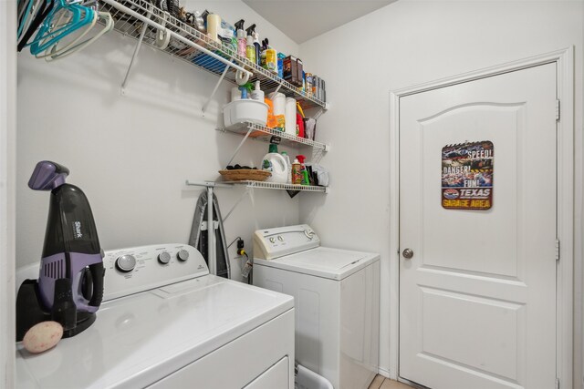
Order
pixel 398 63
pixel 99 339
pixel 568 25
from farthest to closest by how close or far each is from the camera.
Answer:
pixel 398 63
pixel 568 25
pixel 99 339

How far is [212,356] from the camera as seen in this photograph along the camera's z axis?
0.84m

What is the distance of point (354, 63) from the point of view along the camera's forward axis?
229 cm

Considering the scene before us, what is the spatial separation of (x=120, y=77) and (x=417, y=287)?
226cm

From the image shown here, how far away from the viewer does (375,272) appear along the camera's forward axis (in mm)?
2031

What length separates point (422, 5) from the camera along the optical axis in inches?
77.9

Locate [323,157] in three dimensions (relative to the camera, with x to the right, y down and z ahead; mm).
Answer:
(284, -337, 2459)

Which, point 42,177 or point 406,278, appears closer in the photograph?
point 42,177

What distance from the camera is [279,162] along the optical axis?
1.99 m

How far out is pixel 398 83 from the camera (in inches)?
81.7

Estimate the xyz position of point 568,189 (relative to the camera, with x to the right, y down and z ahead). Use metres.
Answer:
(1.52, -0.03, 1.50)

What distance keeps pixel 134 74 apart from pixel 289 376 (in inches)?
64.9

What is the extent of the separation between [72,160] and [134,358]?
0.94 metres

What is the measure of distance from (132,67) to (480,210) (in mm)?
2211

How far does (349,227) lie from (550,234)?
1.24m

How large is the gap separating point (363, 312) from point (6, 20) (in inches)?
78.5

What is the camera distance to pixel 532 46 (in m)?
1.62

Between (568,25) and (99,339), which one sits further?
(568,25)

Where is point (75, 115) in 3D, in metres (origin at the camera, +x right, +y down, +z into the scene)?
(-0.97, -0.36, 1.23)

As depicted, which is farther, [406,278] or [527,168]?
[406,278]

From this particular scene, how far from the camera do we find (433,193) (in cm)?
192

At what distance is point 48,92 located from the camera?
45.3 inches

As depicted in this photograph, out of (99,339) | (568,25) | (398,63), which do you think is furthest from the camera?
(398,63)
